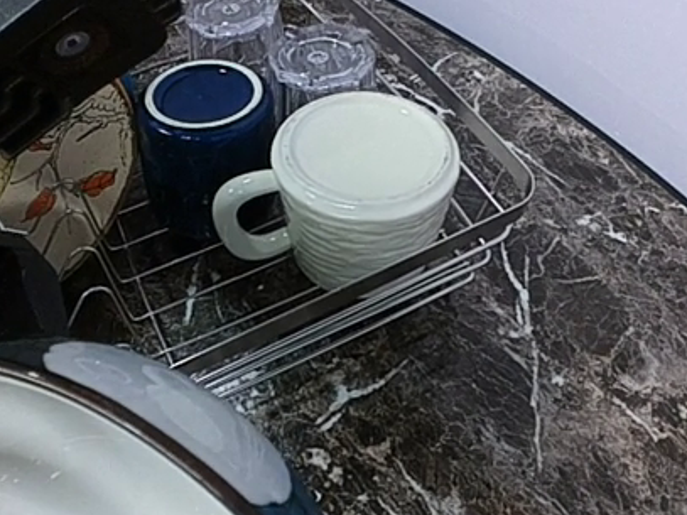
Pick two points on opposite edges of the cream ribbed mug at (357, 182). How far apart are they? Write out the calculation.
Actual size ≈ 10.8 cm
Edge pixels: (294, 249), (426, 110)
Size in the image = sqrt((426 - 294)^2 + (249 - 110)^2) = 192 px
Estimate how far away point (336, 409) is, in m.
0.34
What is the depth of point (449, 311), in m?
0.38
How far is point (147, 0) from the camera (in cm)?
9.9
